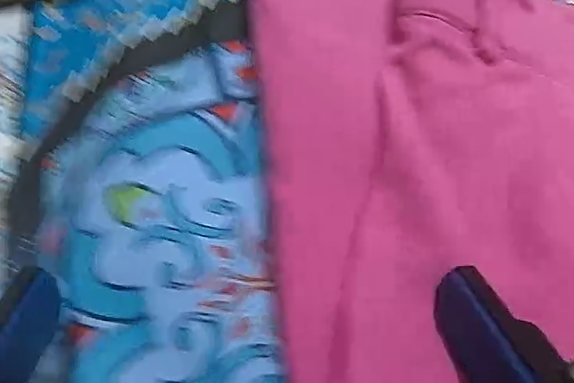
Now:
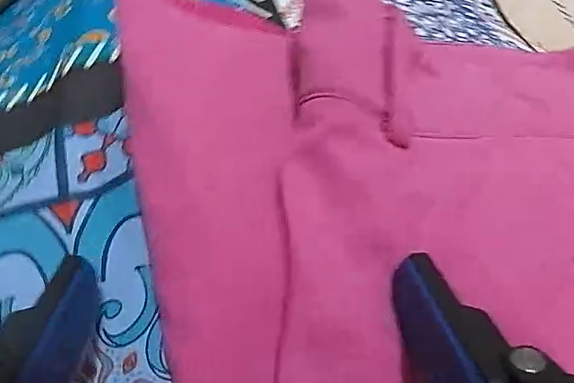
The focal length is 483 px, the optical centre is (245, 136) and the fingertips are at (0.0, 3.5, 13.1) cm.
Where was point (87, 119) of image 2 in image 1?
[233, 39]
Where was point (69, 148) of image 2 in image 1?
[220, 60]
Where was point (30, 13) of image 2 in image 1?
out of view
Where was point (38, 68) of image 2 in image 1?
[166, 3]
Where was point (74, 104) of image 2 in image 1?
[216, 28]
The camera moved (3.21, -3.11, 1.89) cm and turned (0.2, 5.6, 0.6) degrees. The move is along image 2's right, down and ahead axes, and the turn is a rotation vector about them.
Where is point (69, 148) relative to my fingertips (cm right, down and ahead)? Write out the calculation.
Same point in image 1: (220, 60)
Lens distortion: too large to triangulate
Depth ≈ 15.2 cm
Right of the camera ≈ -5.8 cm
Down from the camera ≈ 0.4 cm
From the fingertips = (right, down, depth) - fingertips = (-5.8, 0.4, 15.2) - (0.0, 3.5, 13.1) = (-5.8, -3.1, 2.1) cm
Between the fingers? no
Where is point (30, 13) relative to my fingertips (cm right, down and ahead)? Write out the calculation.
Same point in image 1: out of view, so can't triangulate
Depth ≈ 23.8 cm
Right of the camera ≈ -11.7 cm
Down from the camera ≈ -6.7 cm
From the fingertips = (right, down, depth) - fingertips = (-11.7, -6.7, 23.8) - (0.0, 3.5, 13.1) = (-11.7, -10.2, 10.7) cm
Between the fingers? no
